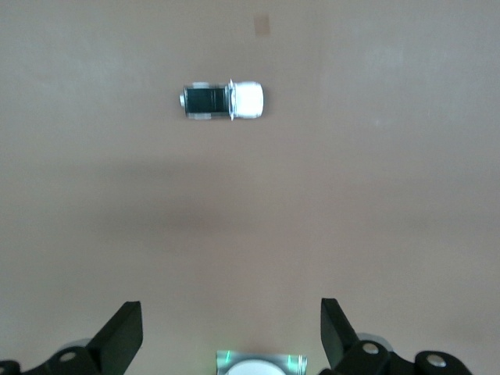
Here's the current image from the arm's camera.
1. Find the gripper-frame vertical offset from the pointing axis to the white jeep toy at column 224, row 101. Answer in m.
Up 0.177 m
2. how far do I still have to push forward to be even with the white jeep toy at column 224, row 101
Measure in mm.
337 mm
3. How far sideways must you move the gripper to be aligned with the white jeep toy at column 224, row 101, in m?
Left 0.035 m
